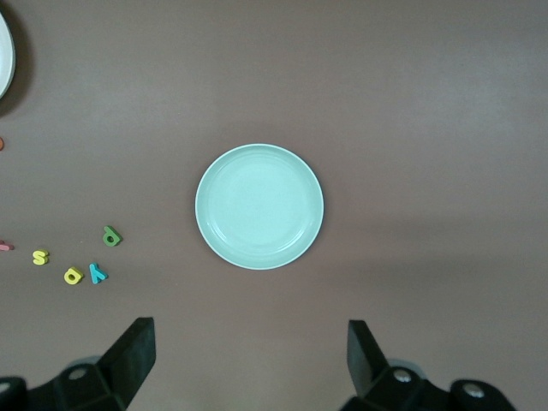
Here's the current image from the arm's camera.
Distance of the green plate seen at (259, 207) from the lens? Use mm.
In this image, the depth of the green plate seen at (259, 207) is roughly 530 mm.

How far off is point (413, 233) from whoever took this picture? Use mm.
The camera is separated from point (413, 233) by 542 mm.

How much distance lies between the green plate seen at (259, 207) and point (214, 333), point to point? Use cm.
The straight-line distance between the green plate seen at (259, 207) and point (214, 333) is 23.9 cm.

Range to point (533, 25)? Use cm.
Point (533, 25) lies at roughly 48.8 cm from the camera.

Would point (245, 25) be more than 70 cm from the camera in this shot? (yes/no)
no

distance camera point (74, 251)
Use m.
Point (74, 251) sits 0.550 m from the camera.

